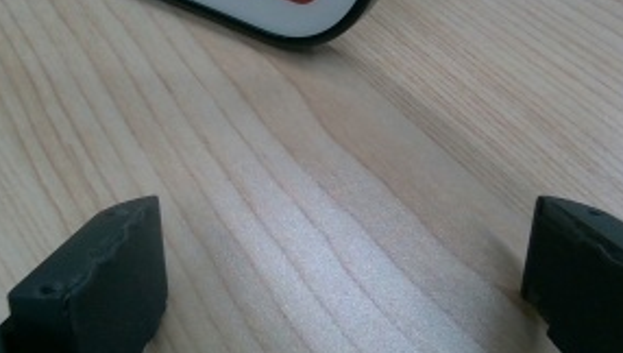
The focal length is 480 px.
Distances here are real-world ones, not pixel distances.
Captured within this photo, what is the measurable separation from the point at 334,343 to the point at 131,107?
8.0 centimetres

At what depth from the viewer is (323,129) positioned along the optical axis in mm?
123

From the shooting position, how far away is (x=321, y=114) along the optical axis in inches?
4.95

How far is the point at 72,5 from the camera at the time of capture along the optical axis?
0.147 metres

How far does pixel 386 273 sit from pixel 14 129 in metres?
0.101

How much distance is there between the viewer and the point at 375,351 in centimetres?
9.4

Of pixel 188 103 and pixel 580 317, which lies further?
pixel 188 103

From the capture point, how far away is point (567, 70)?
13.5 centimetres

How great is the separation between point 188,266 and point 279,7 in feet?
0.242

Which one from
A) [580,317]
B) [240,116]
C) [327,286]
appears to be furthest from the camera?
[240,116]

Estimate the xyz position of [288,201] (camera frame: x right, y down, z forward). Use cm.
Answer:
(-0.5, 0.6, 11.2)

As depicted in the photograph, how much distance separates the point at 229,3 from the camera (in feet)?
0.450

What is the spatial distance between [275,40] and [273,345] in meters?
0.084

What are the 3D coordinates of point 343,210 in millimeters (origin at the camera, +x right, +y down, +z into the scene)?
(7, 8, 111)

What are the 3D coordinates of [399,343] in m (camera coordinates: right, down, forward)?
(0.018, 0.034, 0.095)

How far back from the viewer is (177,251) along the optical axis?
10.5cm

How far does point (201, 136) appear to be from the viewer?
0.122 metres

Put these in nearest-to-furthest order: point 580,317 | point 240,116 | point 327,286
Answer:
point 580,317 → point 327,286 → point 240,116

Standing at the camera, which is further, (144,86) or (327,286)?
(144,86)

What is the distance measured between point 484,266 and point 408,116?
4.4 centimetres

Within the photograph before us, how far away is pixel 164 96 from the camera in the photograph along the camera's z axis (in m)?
0.128

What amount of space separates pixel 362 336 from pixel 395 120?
57mm
